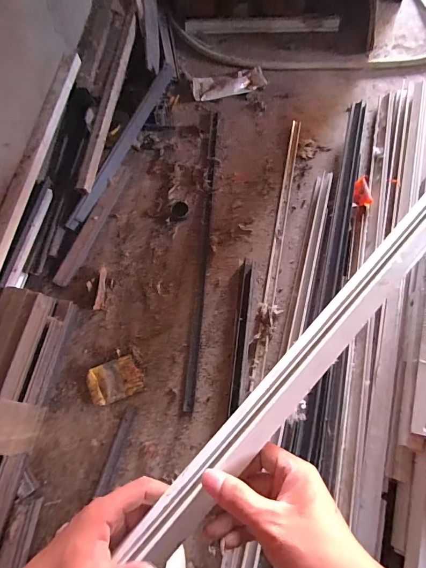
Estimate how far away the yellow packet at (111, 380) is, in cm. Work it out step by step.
Endpoints: (88, 390), (141, 371)
Actual span ≈ 10.0 cm
Span in the image = sqrt((141 - 88)^2 + (390 - 371)^2) = 56 px
Focal length ≈ 340 px
Distance from the camera = focal length * actual span / span in the image = 340 * 10.0 / 56 = 60.7 cm
